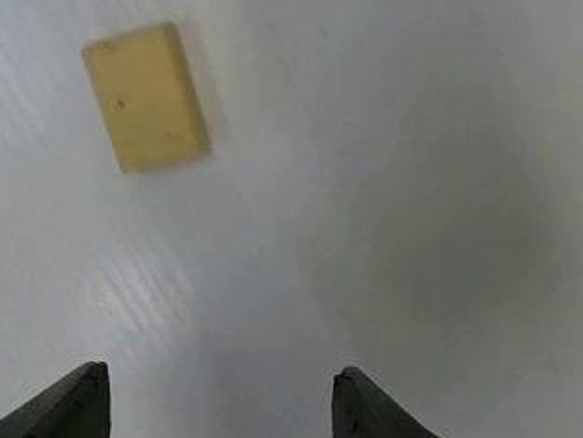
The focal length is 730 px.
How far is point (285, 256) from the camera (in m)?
0.206
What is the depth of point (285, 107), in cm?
18.7
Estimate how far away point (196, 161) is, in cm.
19.6
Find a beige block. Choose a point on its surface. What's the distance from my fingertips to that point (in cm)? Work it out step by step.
Where the fingertips would meet: pixel (218, 381), depth ≈ 14.9 cm
Beige block: pixel (138, 68), depth ≈ 17.6 cm
Ahead = object depth − fingertip depth = 17.6 − 14.9 = 2.7 cm
Right of the fingertips ≈ -2.0 cm
Down from the fingertips ≈ -7.2 cm
Straight-line distance = √(ahead² + right² + down²) = √(2.7² + (-2.0)² + (-7.2)²) = 7.9 cm
